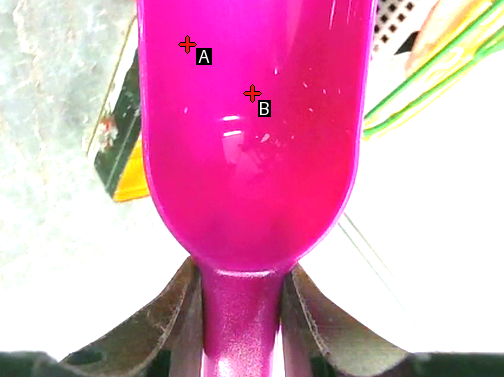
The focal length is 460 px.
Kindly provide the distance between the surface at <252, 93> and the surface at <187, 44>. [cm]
2.1 cm
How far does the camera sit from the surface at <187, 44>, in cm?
11.8 cm
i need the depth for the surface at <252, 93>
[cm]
12.5 cm
